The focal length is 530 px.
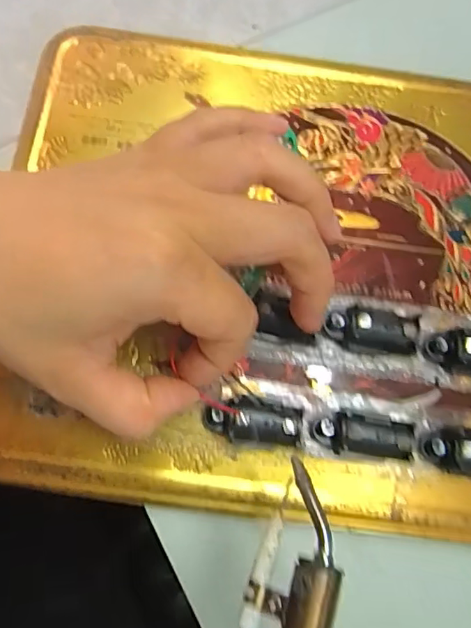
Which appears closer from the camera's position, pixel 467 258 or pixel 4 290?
pixel 4 290

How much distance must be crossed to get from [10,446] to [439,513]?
6.15 inches

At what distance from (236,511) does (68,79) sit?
0.624ft

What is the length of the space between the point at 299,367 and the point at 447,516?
7.5 centimetres

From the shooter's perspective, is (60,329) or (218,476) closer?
(60,329)

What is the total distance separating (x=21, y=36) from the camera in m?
0.247

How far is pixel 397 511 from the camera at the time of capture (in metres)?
0.194

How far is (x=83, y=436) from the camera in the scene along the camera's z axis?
0.195 m

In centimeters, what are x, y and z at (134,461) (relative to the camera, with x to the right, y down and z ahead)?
(-3.7, 5.3, 19.4)

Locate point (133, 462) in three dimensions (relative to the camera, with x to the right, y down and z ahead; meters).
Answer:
(-0.037, 0.054, 0.194)

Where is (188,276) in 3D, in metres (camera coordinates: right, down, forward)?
(-0.013, -0.010, 0.143)

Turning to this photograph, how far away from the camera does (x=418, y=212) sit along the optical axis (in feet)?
0.721

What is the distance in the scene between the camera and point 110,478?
0.633 ft

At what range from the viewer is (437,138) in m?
0.228

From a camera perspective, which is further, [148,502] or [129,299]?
[148,502]

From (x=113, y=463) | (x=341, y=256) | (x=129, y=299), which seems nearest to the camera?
(x=129, y=299)

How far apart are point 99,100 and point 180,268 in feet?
0.411

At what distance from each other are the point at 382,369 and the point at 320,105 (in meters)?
0.116

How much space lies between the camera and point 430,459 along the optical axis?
7.82 inches

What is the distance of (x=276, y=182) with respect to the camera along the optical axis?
162mm

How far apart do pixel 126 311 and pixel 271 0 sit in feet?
0.651

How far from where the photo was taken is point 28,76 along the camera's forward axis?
0.794 feet

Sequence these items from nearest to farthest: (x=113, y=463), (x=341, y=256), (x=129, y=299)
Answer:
(x=129, y=299) < (x=113, y=463) < (x=341, y=256)
